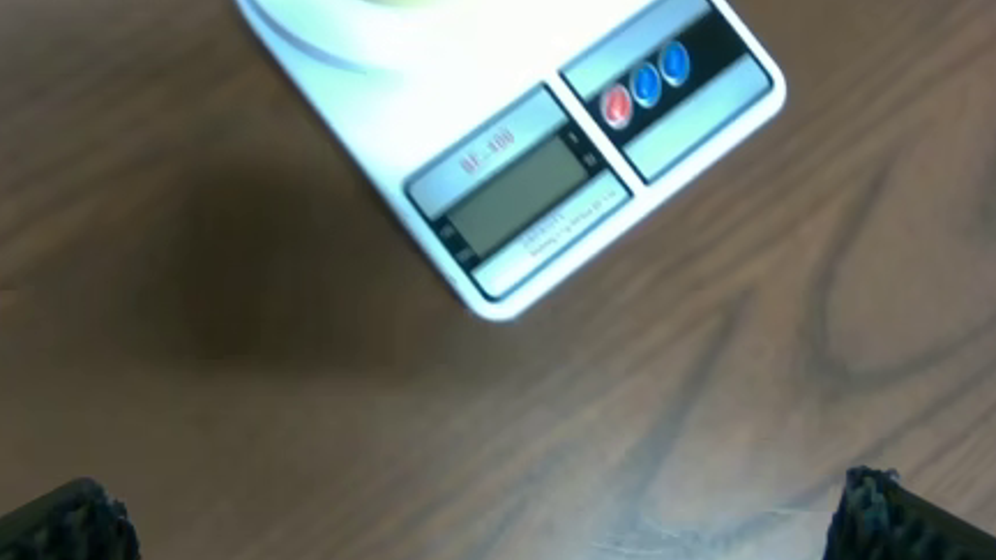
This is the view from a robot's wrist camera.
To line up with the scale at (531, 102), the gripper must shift right.
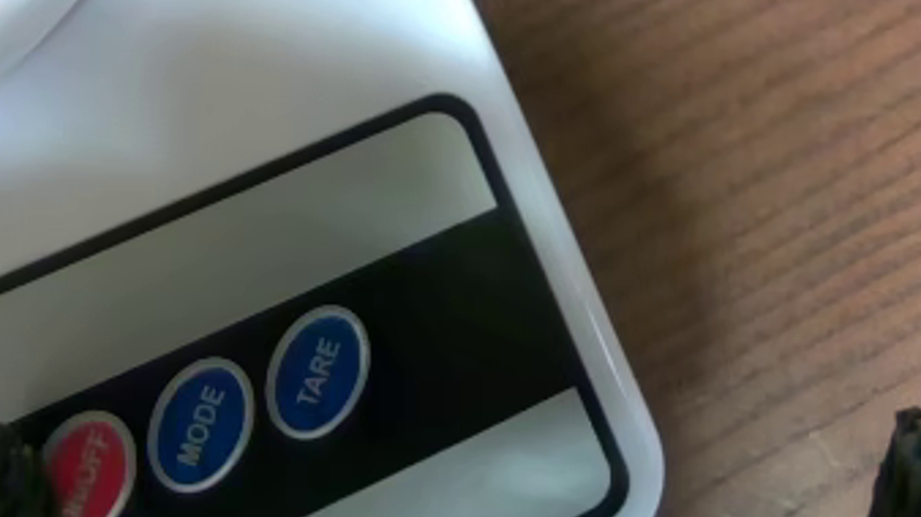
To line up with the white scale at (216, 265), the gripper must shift left.
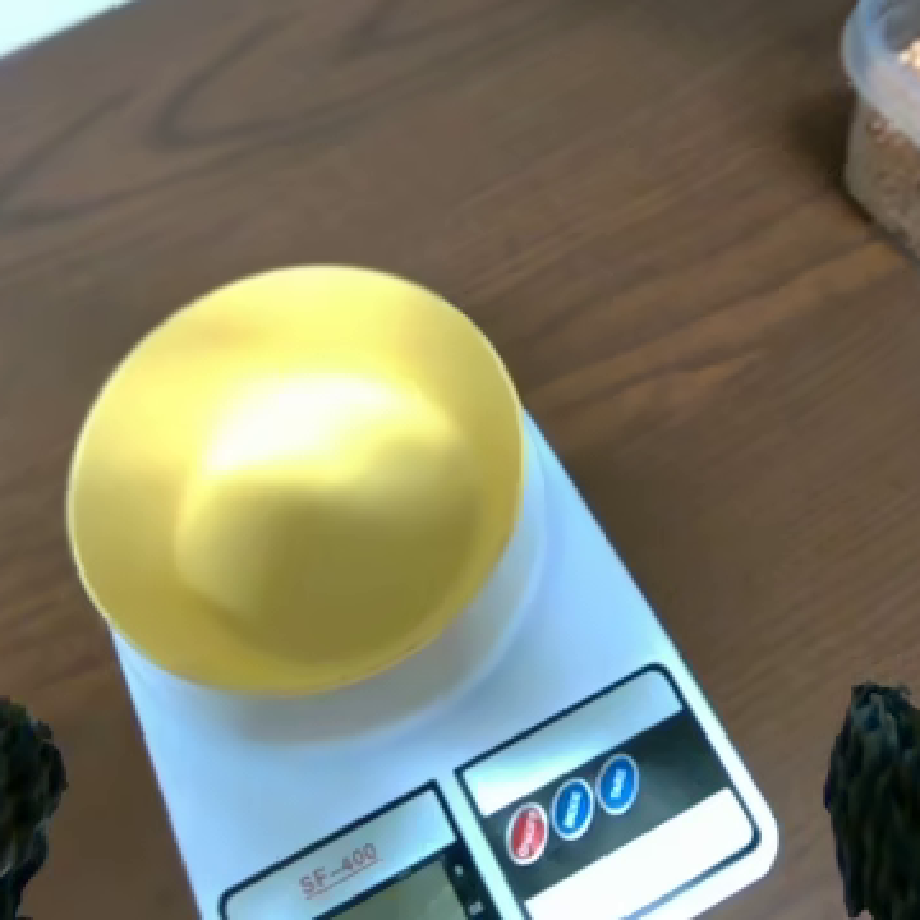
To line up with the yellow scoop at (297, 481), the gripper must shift left.
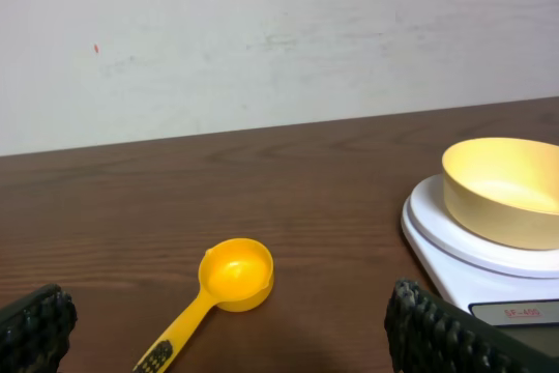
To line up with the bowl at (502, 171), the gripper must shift right.
